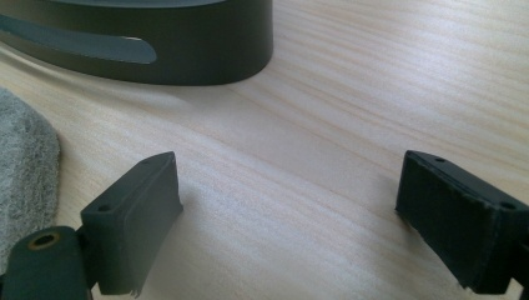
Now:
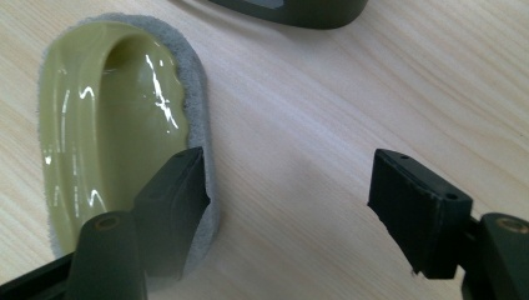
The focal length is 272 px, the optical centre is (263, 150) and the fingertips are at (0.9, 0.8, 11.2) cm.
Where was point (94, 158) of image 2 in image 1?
out of view
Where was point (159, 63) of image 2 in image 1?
out of view
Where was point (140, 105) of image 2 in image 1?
out of view
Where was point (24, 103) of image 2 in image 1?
out of view
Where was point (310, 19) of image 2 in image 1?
[201, 74]
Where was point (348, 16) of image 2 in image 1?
[247, 63]
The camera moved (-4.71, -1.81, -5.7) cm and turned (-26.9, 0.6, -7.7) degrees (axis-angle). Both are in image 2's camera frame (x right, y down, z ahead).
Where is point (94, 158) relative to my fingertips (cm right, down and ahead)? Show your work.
In image 1: out of view, so can't triangulate
Estimated depth: about 10.0 cm
Right of the camera = (x - centre x) * depth / focal length = (94 - 263) * 10.0 / 272 = -6.2 cm
Down from the camera = (y - centre y) * depth / focal length = (158 - 150) * 10.0 / 272 = 0.3 cm
From the fingertips = (right, down, depth) - fingertips = (-6.2, 0.3, 10.0) - (0.9, 0.8, 11.2) = (-7.1, -0.5, -1.2) cm
Between the fingers? no
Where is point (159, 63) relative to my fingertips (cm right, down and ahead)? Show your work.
In image 1: out of view, so can't triangulate
Estimated depth: about 12.3 cm
Right of the camera = (x - centre x) * depth / focal length = (159 - 263) * 12.3 / 272 = -4.7 cm
Down from the camera = (y - centre y) * depth / focal length = (63 - 150) * 12.3 / 272 = -3.9 cm
From the fingertips = (right, down, depth) - fingertips = (-4.7, -3.9, 12.3) - (0.9, 0.8, 11.2) = (-5.6, -4.7, 1.1) cm
Between the fingers? no
